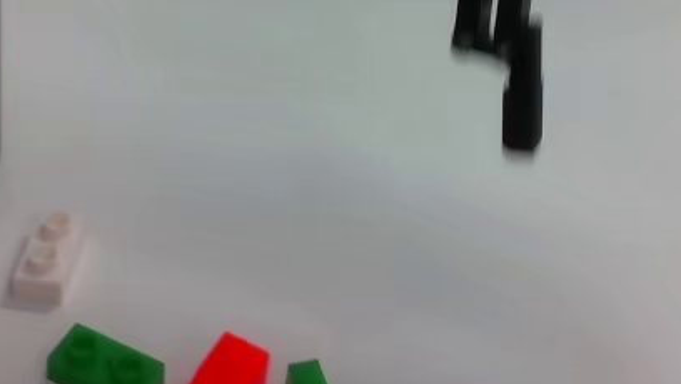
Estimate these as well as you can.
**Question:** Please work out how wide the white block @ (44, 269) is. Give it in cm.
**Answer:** 1.6 cm.

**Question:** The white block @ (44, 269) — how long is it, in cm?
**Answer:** 2.9 cm.

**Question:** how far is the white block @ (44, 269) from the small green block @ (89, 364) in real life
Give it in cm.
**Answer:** 3.9 cm.

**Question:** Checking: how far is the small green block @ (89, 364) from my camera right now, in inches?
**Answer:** 11.6 in.

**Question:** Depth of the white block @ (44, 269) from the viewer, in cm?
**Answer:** 32.2 cm.

